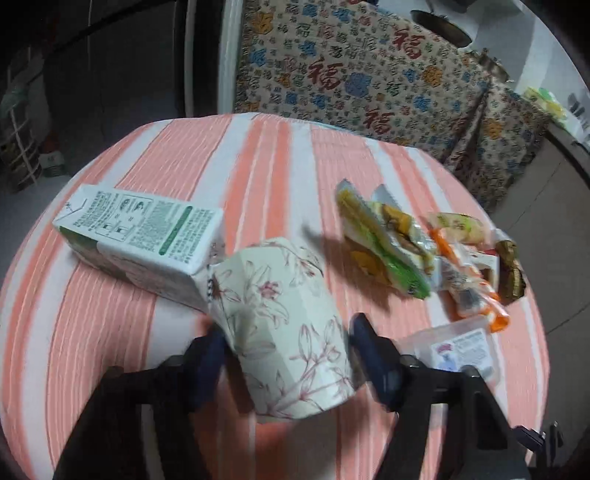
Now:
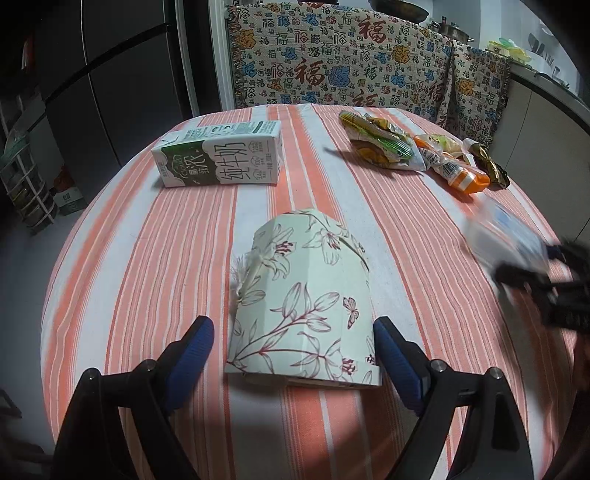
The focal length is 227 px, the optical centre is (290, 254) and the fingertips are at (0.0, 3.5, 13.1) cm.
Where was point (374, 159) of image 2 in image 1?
[371, 271]
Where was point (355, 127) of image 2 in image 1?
[357, 224]
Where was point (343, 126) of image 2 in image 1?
[340, 211]
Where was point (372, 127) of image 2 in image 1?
[384, 235]
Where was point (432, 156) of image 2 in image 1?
[453, 273]
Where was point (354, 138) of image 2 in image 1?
[352, 238]
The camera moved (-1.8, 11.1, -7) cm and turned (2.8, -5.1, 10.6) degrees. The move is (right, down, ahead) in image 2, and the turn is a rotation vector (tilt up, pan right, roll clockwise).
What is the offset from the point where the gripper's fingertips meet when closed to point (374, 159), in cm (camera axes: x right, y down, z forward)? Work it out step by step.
Same point in image 1: (371, 271)
Lens distortion: too large to triangulate
Estimated depth ≈ 21.8 cm
Right of the camera ≈ 9.1 cm
Down from the camera ≈ -10.3 cm
From the fingertips = (right, down, depth) - fingertips = (9.1, -10.3, 21.8) - (0.0, 3.5, 13.1) = (9.1, -13.8, 8.7) cm
Would closing now pinch that exact spot? no
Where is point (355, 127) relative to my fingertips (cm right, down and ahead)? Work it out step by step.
Same point in image 1: (357, 224)
Lens distortion: too large to triangulate
Estimated depth ≈ 20.4 cm
Right of the camera ≈ 6.8 cm
Down from the camera ≈ -13.3 cm
From the fingertips = (right, down, depth) - fingertips = (6.8, -13.3, 20.4) - (0.0, 3.5, 13.1) = (6.8, -16.8, 7.3) cm
Would closing now pinch that exact spot? no
